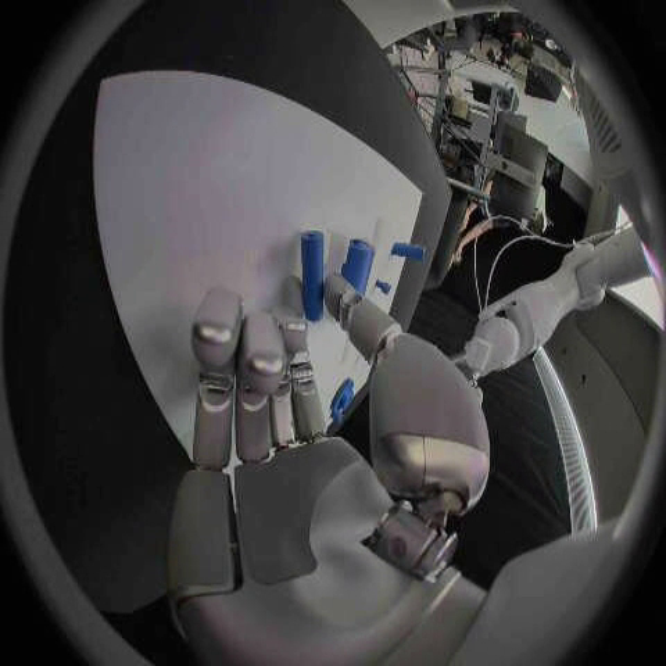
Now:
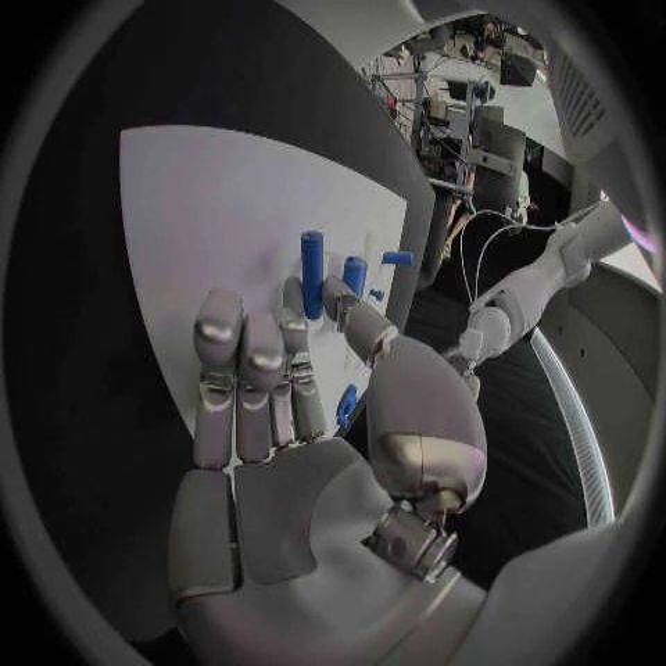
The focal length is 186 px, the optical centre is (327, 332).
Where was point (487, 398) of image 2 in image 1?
[488, 410]
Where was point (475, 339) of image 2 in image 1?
[481, 348]
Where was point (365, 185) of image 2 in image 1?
[379, 166]
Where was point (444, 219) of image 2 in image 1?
[458, 222]
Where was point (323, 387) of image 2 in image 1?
[321, 384]
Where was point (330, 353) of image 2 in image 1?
[328, 345]
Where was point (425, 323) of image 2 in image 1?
[431, 325]
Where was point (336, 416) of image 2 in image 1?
[330, 410]
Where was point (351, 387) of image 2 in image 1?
[348, 381]
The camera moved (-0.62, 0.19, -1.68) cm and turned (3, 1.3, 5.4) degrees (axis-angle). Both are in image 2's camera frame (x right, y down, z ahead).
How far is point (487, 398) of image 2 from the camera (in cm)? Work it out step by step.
Same point in image 1: (488, 410)
Lens distortion: too large to triangulate
Depth ≈ 118.1 cm
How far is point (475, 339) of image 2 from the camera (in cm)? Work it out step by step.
Same point in image 1: (481, 348)
Lens distortion: too large to triangulate
Depth ≈ 29.8 cm
